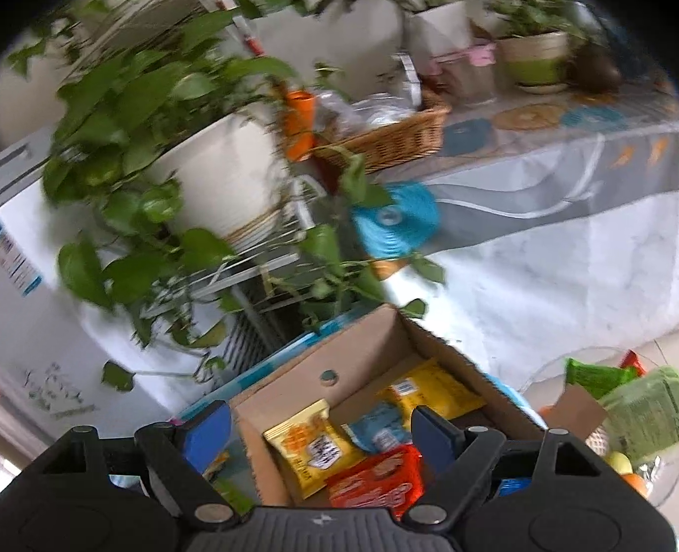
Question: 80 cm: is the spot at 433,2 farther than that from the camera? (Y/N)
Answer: N

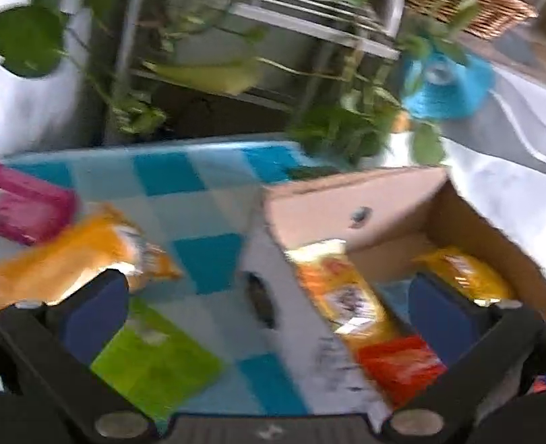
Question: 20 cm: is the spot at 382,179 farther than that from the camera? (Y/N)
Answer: Y

